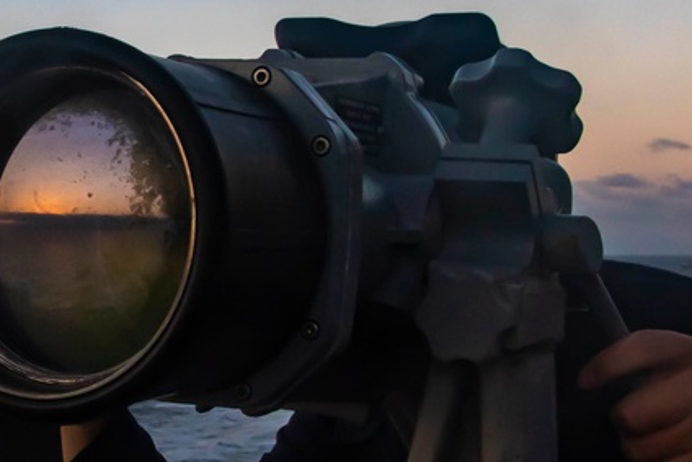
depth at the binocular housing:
0.725 m
